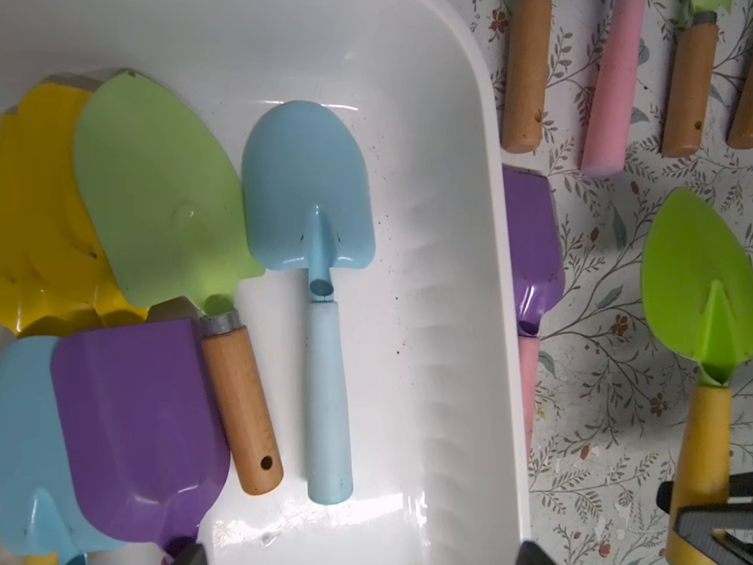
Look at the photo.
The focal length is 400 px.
tell me up or down in the wrist image to point at the pink handle at 612,106
up

left or right of the jaws: the yellow handle at 702,463
right

From the fingertips, how far forward (along the gripper axis) is the purple blade at 143,429?
6.9 centimetres

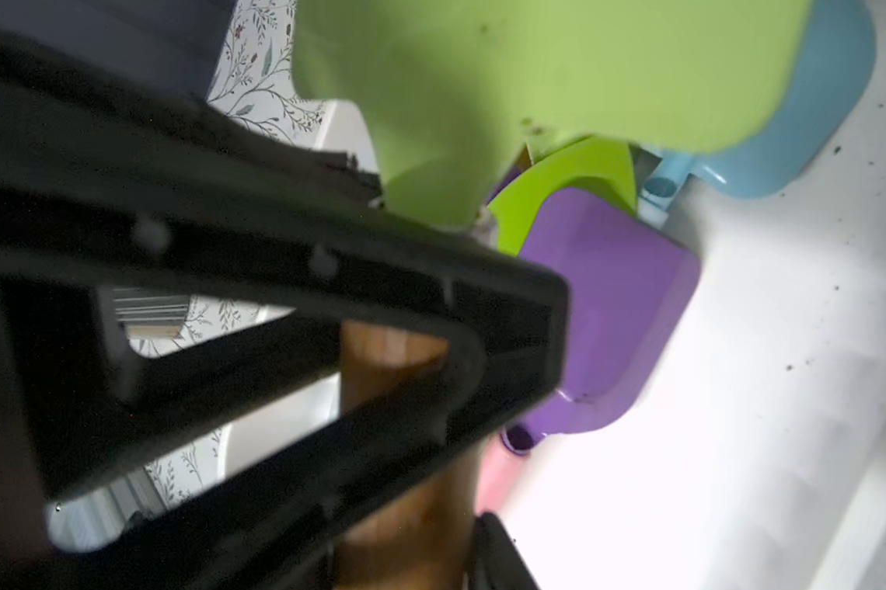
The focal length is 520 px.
left or right of the jaws: the purple scoop
right

From the fingertips, how far forward (along the gripper axis) is the purple scoop?
11.2 centimetres

